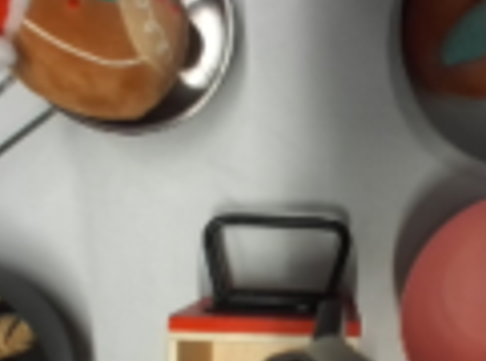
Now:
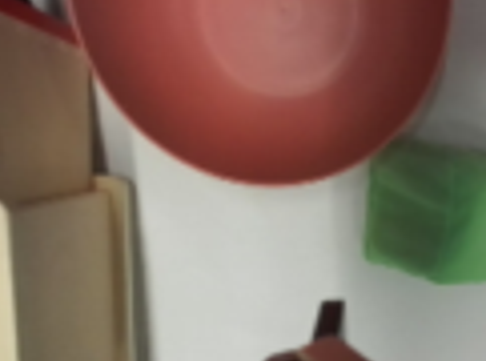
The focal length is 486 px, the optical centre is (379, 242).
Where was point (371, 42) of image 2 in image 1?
out of view
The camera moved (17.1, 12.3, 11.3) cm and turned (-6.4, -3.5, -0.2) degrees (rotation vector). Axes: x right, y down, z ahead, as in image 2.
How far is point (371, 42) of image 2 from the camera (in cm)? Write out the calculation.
Same point in image 1: out of view, so can't triangulate
Depth ≈ 27.2 cm
